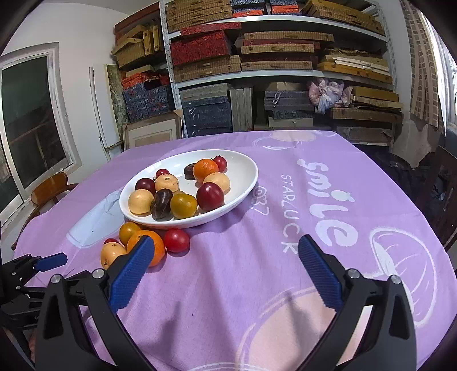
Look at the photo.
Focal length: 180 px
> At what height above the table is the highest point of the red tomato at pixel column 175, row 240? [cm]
about 2.8 cm
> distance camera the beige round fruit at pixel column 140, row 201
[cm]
about 25.7 cm
